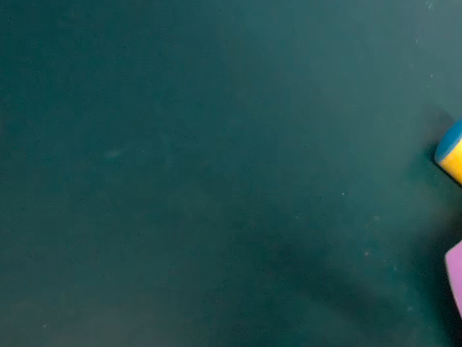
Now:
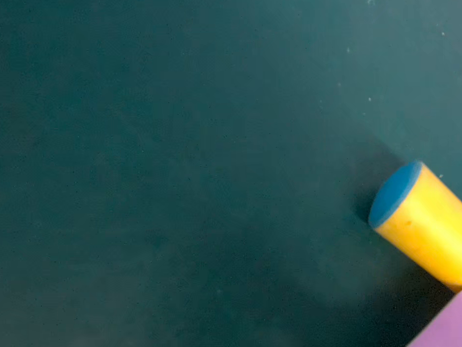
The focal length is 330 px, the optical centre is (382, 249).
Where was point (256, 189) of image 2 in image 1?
[363, 131]
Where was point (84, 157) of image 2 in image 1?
[271, 102]
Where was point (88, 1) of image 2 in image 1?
[271, 11]
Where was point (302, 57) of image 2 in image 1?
[387, 45]
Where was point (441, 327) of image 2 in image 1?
out of view
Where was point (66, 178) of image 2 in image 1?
[263, 114]
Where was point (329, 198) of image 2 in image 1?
[407, 142]
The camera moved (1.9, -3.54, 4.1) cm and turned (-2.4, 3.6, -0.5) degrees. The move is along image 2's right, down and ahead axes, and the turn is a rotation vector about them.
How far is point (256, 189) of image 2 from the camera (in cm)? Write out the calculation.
Match in image 1: (363, 131)
Lens distortion: small, but non-square pixels can throw off triangulation
Depth by eye ~ 9.2 cm
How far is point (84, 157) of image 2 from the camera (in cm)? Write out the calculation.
Match in image 1: (271, 102)
Lens distortion: small, but non-square pixels can throw off triangulation
Depth by eye ~ 7.3 cm
